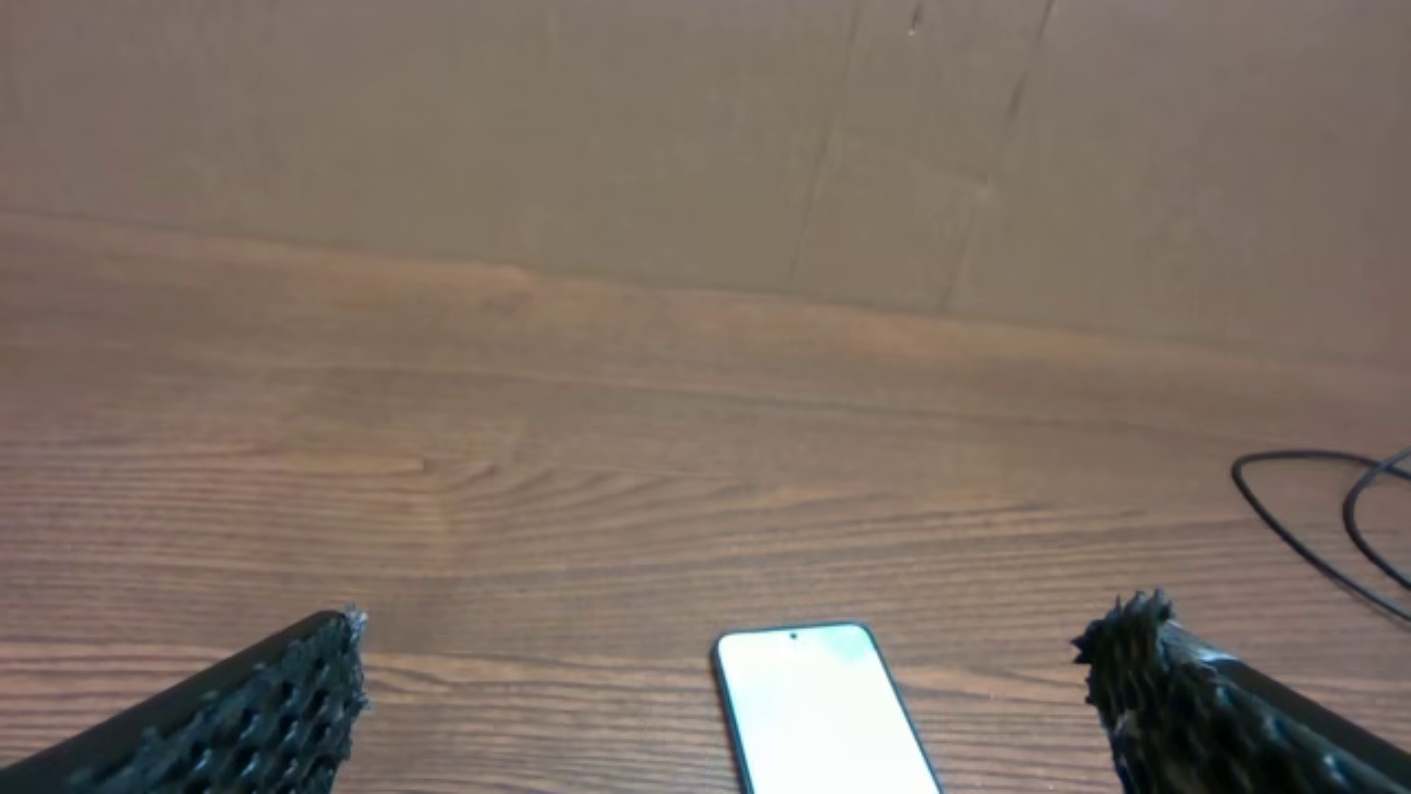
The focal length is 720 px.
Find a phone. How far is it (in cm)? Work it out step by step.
Location: (821, 724)
Edge pixels: (730, 719), (901, 707)
Span in pixels = √((901 - 730)² + (719 - 707)²) = 171 px
Real span ≈ 7.5 cm
Depth = focal length · real span / span in pixels = 720 · 7.5 / 171 = 31.6 cm
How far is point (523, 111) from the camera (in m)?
0.536
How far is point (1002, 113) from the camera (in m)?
0.567
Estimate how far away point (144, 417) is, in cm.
38.6
